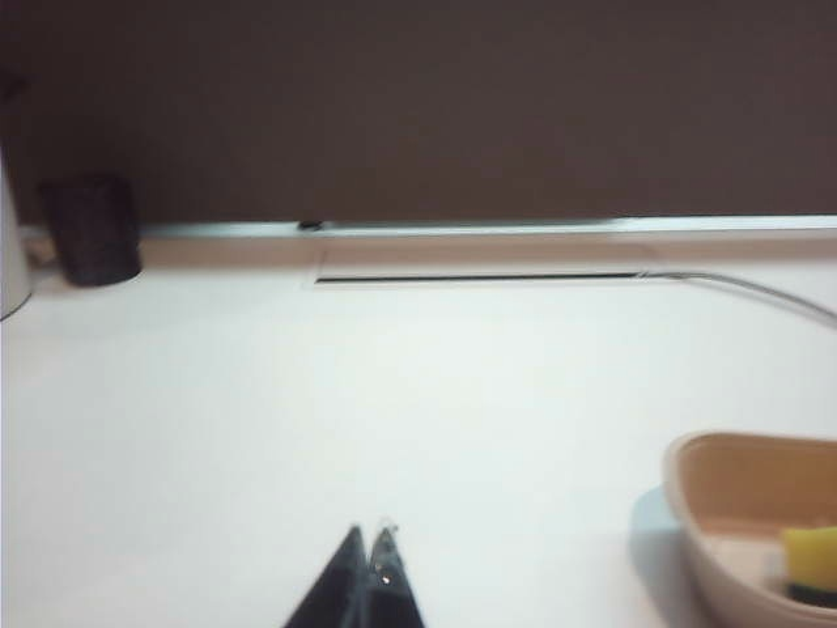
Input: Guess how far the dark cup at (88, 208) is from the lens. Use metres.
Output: 0.564 meters, roughly.
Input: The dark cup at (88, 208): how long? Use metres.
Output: Around 0.107 meters, longest side.
